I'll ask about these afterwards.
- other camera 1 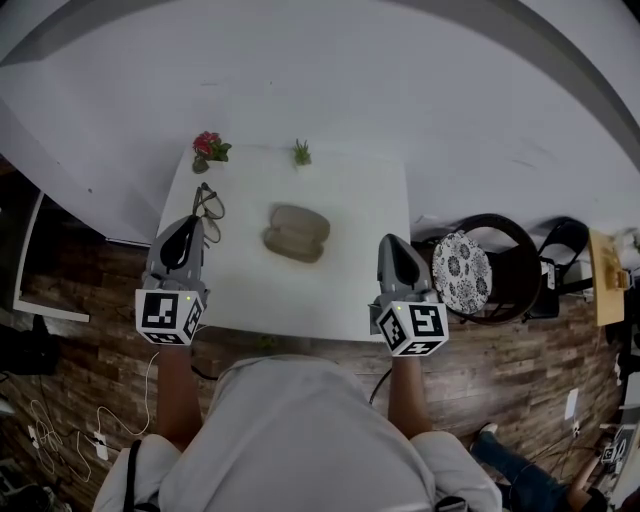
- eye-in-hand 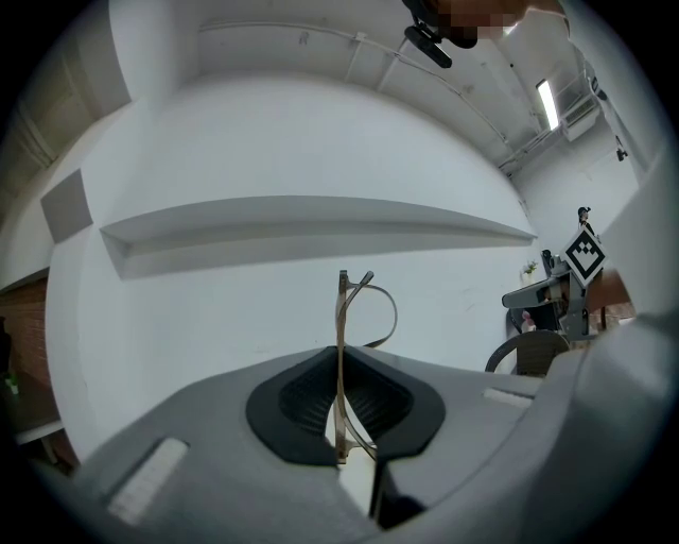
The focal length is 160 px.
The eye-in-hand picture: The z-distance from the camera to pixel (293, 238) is 60.0 centimeters.
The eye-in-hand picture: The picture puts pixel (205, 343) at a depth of 40.2 centimeters.
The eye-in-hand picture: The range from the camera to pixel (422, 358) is 61.5 centimeters.
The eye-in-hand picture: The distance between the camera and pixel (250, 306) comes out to 48.4 centimeters.
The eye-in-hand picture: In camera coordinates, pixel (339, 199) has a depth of 53.0 centimeters.
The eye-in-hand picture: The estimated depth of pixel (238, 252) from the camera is 52.2 centimeters.
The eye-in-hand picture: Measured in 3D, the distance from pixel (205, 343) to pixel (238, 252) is 33.1 centimeters.
